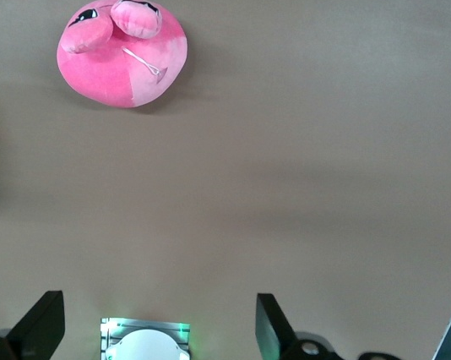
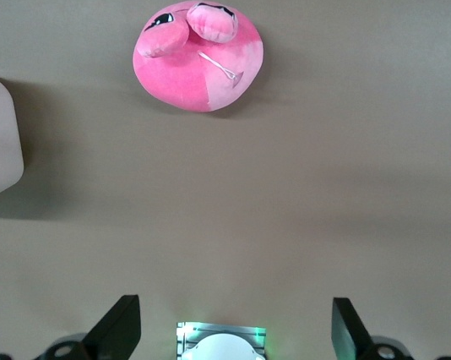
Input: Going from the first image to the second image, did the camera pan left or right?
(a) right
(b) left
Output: (b) left
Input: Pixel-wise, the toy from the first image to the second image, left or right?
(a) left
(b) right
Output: (b) right
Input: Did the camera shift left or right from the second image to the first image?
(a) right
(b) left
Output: (a) right
